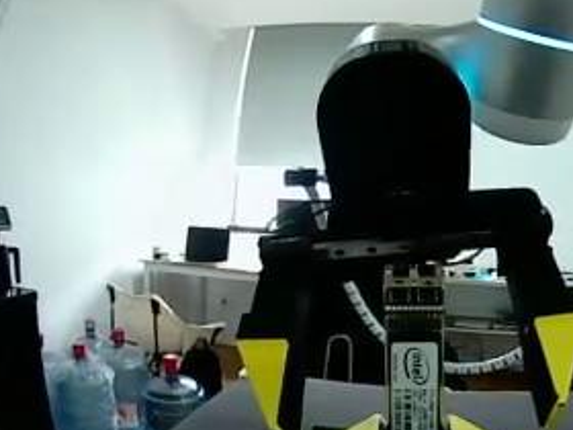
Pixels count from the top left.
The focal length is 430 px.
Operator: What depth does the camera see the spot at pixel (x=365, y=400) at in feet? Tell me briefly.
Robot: It's about 1.8 ft away.
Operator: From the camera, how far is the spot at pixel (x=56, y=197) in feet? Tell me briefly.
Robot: Around 6.7 ft.
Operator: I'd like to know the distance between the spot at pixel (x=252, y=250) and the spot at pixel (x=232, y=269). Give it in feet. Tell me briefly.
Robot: About 2.3 ft.
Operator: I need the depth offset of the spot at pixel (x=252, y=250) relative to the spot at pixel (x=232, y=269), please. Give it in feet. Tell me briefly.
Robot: 2.3 ft behind.
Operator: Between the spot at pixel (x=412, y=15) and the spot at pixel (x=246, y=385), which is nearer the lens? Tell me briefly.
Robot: The spot at pixel (x=246, y=385) is closer to the camera.
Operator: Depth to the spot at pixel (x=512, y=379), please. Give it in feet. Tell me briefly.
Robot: Somewhere near 7.9 ft.
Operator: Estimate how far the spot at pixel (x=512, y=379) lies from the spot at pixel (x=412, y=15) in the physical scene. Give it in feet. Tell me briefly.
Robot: 8.8 ft
